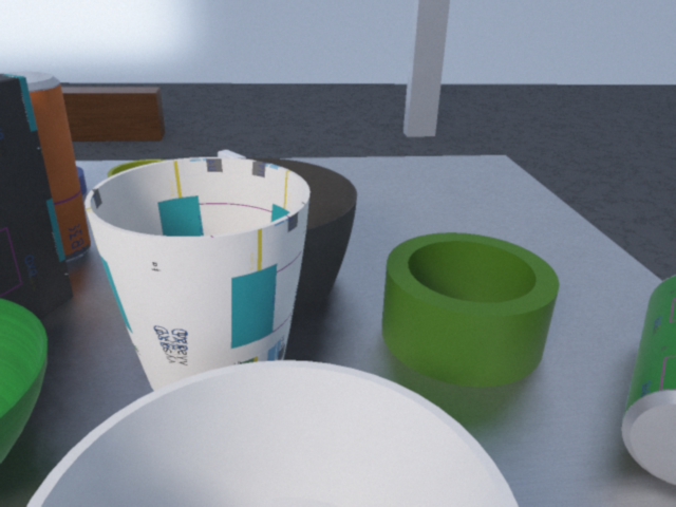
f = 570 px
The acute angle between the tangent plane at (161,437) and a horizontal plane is 77 degrees.
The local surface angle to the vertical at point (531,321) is 0 degrees.
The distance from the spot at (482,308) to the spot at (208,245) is 160 millimeters.
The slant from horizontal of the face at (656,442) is 90 degrees.
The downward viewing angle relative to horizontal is 28 degrees.
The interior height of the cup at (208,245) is 113 millimeters.
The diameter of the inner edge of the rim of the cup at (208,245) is 91 millimeters.
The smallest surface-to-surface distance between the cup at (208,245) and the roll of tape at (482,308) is 67 millimeters.
